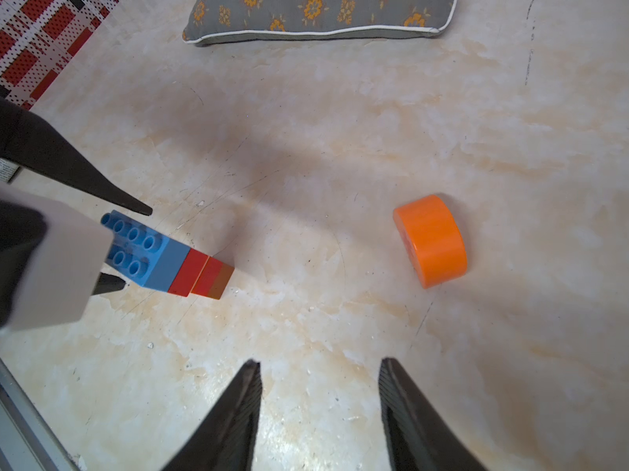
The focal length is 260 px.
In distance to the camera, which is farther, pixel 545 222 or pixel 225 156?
pixel 225 156

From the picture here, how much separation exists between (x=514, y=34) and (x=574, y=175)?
15.8 cm

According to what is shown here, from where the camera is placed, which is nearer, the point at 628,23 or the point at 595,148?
the point at 595,148

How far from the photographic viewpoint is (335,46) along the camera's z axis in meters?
0.330

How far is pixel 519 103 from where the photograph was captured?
23.8 centimetres

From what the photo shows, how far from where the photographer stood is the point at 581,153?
20.9 centimetres

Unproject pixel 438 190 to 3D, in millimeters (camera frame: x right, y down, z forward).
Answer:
(110, -37, 232)

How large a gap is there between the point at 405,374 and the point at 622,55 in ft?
1.110

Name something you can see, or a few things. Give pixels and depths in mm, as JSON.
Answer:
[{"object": "orange lego dome", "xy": [431, 240], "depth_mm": 186}]

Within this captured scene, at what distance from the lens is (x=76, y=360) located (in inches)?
10.92

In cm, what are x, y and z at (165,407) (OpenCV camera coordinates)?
(-13.0, 14.0, 23.4)

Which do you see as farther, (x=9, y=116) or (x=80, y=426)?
(x=80, y=426)

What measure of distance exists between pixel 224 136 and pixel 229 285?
0.591ft

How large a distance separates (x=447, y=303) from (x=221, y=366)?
0.194m

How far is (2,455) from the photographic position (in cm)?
26.4

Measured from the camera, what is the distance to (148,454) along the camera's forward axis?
225 mm

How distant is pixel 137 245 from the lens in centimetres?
17.1

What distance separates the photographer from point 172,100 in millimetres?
385
